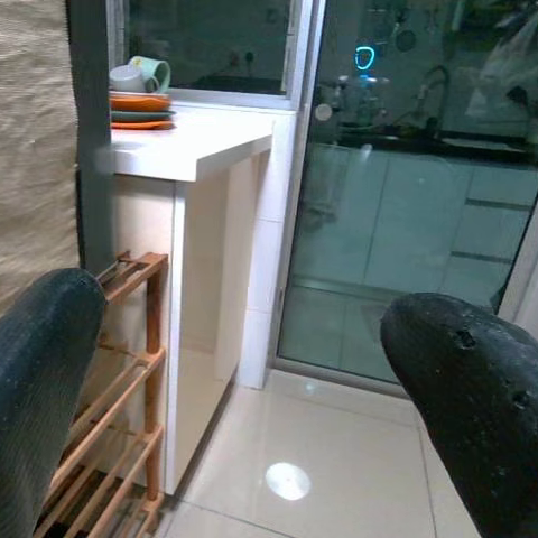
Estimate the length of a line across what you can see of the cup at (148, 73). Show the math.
Actual size ≈ 6.3 cm
Opposite edges: (146, 87), (152, 59)
Apparent size = √((152 − 146)² + (87 − 59)²) = 29 px
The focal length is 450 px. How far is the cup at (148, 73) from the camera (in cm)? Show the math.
Depth = focal length × actual size ÷ apparent size = 450 × 6.3 ÷ 29 = 97.8 cm
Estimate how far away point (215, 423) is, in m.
1.19
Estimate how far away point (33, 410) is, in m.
0.07
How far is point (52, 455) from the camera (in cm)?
7.8
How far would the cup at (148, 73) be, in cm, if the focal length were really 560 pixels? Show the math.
Depth = focal length × actual size ÷ apparent size = 560 × 6.3 ÷ 29 = 121.7 cm
